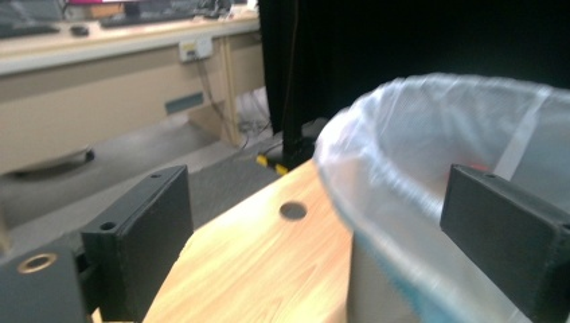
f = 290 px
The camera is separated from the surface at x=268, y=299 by 39 cm.
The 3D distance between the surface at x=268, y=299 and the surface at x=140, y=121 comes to 126 cm.
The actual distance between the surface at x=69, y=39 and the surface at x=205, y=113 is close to 88 cm.
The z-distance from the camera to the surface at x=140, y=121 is 139 cm.
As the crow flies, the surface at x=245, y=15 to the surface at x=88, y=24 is 78 cm.
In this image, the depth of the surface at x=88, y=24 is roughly 136 cm.
